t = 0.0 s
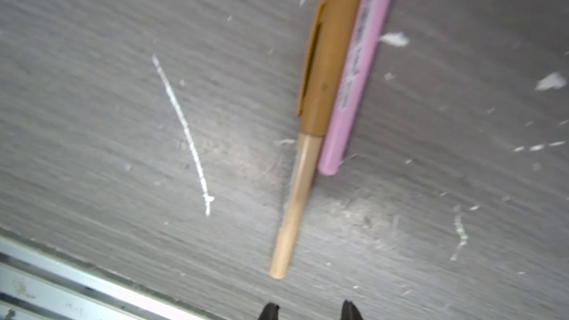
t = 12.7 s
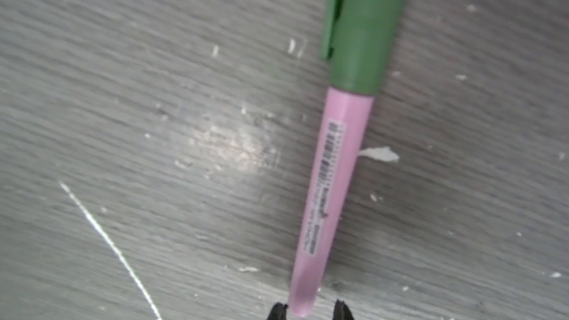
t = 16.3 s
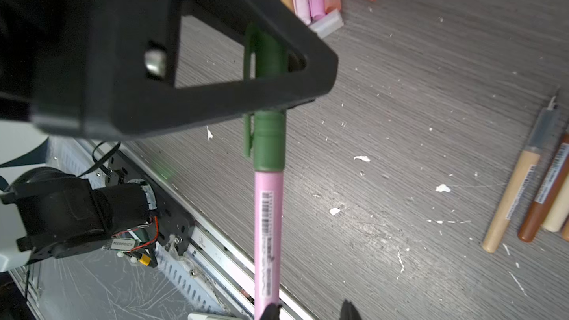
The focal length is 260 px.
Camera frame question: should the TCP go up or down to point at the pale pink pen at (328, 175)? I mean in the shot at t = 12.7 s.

up

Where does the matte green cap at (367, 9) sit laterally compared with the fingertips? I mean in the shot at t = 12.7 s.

0.5 in to the right

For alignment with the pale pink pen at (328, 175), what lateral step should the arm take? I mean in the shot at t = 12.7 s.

0.2 in to the right

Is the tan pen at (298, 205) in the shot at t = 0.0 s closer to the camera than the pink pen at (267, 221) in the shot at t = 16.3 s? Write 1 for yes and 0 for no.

0

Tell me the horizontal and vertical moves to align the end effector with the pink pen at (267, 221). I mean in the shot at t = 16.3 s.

0.7 in to the left / 0.8 in up

